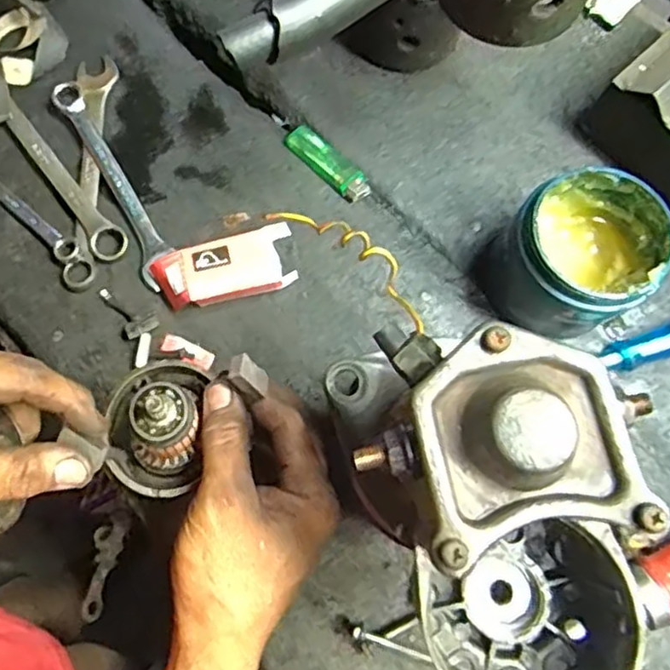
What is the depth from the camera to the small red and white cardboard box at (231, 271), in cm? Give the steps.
Edge pixels: (147, 271), (290, 235)
Actual size across the view ≈ 11.0 cm
Apparent size = sqrt((290 - 147)^2 + (271 - 235)^2) = 147 px
Focal length ≈ 670 px
Depth = focal length * actual size / apparent size = 670 * 11.0 / 147 = 50.1 cm
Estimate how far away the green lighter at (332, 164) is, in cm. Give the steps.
Edge pixels: (290, 131), (366, 197)
Actual size across the view ≈ 8.0 cm
Apparent size = sqrt((366 - 290)^2 + (197 - 131)^2) = 101 px
Depth = focal length * actual size / apparent size = 670 * 8.0 / 101 = 53.1 cm
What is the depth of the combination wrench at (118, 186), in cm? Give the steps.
Edge pixels: (56, 86), (160, 290)
Actual size across the view ≈ 18.5 cm
Apparent size = sqrt((160 - 56)^2 + (290 - 86)^2) = 229 px
Depth = focal length * actual size / apparent size = 670 * 18.5 / 229 = 54.1 cm
